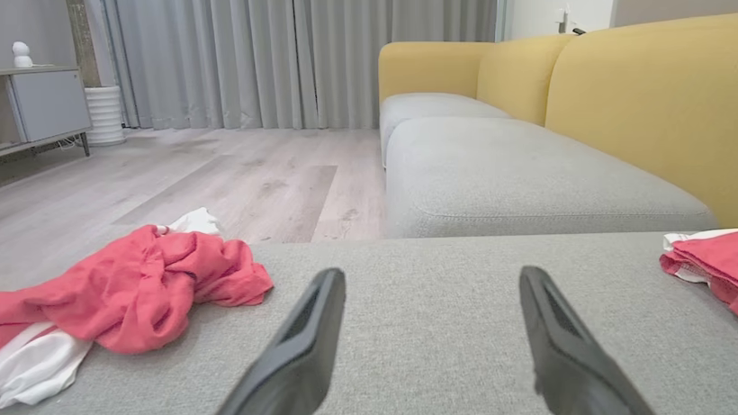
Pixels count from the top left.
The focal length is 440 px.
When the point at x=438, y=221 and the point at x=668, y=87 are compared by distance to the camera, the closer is the point at x=438, y=221.
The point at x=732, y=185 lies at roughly 71 centimetres from the camera.
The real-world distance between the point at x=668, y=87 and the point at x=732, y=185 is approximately 31 centimetres.
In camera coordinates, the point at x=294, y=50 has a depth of 368 centimetres.
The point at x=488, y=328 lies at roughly 30 centimetres from the camera.
